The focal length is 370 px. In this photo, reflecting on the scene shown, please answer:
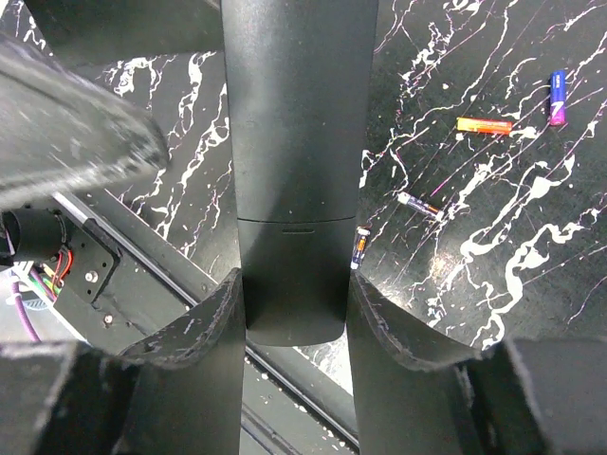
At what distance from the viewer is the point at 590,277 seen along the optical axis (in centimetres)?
30.3

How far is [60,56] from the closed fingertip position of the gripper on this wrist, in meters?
0.137

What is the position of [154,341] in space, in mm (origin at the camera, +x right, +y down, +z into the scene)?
(-33, 24, 81)

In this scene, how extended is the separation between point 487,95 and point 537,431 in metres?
0.357

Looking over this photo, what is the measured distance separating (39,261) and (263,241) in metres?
0.449

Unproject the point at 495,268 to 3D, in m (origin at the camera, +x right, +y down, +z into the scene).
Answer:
(0.165, 0.033, 0.324)

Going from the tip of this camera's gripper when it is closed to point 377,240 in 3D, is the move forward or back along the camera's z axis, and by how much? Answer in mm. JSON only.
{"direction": "forward", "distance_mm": 205}

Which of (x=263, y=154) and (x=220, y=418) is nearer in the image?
(x=220, y=418)

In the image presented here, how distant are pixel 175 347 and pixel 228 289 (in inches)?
1.68

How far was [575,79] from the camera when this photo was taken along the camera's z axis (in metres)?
0.308

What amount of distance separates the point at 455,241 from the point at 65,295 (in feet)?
1.504

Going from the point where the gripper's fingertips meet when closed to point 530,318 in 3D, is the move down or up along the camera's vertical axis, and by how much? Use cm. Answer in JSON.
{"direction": "down", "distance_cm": 5.6}

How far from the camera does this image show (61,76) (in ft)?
0.222

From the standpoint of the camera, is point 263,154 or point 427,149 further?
point 427,149

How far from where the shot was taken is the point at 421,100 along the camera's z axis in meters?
0.344

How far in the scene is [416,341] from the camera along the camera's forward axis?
7.6cm

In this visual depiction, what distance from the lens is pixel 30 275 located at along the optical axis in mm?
481

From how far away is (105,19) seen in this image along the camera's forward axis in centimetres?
14.2

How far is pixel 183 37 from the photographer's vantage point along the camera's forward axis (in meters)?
0.147

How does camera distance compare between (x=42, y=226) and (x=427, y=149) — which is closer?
(x=427, y=149)

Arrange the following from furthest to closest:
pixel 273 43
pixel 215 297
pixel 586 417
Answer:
pixel 215 297 → pixel 273 43 → pixel 586 417

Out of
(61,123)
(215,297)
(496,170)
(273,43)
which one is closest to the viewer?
(61,123)

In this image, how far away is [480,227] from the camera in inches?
12.91

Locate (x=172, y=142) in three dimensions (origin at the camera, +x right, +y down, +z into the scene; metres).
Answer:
(-0.154, -0.101, 0.422)

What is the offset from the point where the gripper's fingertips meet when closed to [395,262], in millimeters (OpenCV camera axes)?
(84, 9, 200)

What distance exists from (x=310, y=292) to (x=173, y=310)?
0.332 metres

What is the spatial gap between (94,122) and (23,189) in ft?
0.077
